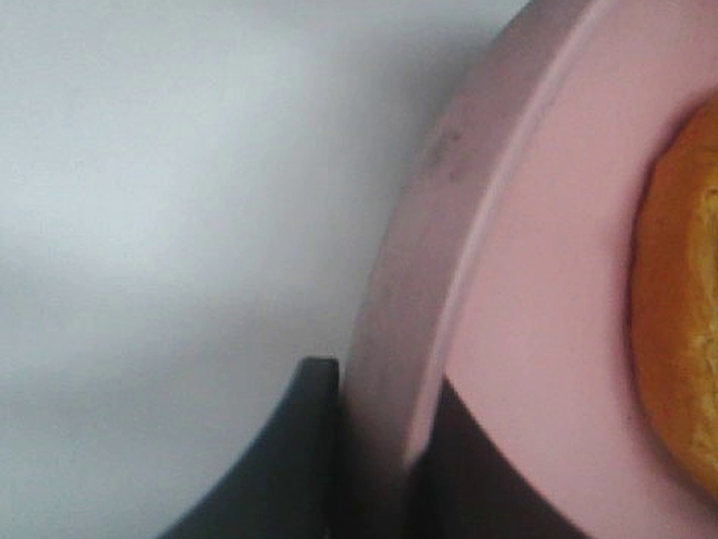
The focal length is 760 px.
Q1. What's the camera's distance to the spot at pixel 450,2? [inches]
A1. 8.2 inches, roughly.

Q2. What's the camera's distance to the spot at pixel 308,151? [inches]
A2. 7.7 inches, roughly.

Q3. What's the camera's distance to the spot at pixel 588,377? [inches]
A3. 6.2 inches, roughly.

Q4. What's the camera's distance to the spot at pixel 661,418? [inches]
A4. 6.2 inches, roughly.

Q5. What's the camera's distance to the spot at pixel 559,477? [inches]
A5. 6.1 inches, roughly.

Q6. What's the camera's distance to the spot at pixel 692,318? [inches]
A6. 5.8 inches, roughly.

